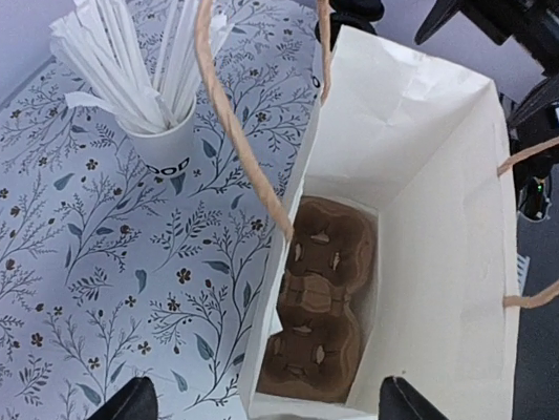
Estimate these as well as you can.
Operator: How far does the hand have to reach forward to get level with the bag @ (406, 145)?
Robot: approx. 0.204 metres
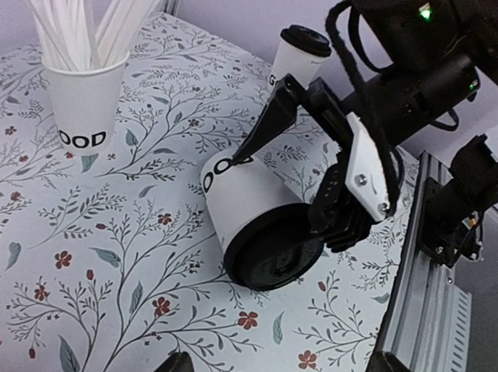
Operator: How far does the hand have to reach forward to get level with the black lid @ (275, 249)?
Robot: approx. 0.120 metres
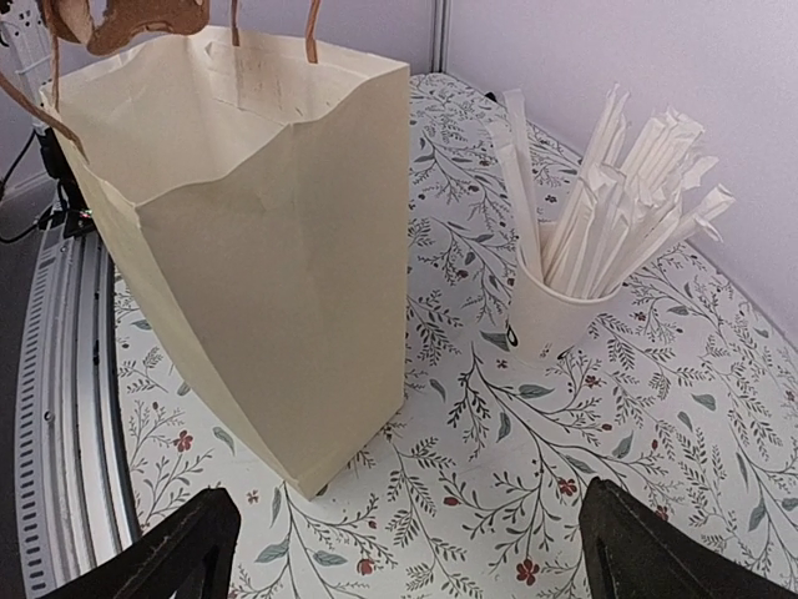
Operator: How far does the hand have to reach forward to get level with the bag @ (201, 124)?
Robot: approx. 0.219 metres
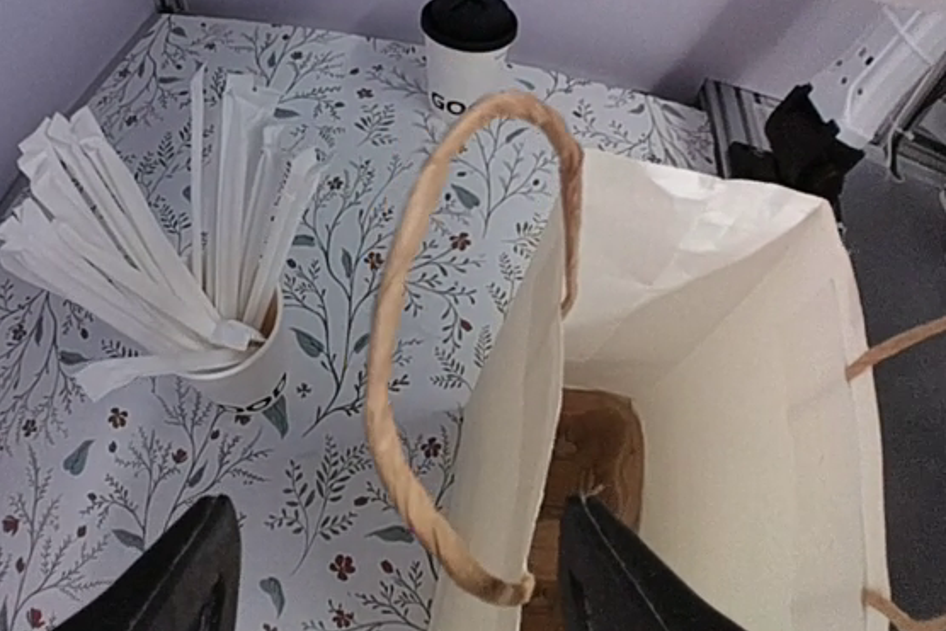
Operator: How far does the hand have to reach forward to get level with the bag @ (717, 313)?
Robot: approx. 0.148 metres
